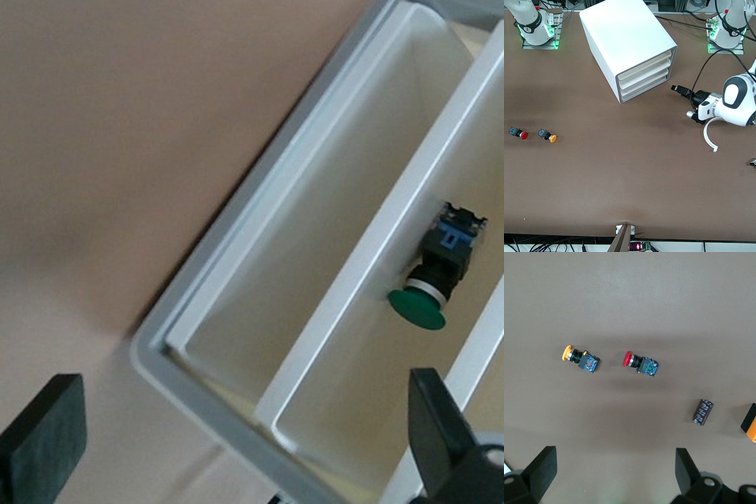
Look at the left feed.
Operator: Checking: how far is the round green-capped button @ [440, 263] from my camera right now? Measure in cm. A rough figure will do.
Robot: Roughly 36 centimetres.
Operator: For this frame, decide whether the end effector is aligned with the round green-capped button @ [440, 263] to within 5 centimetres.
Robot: Nope.
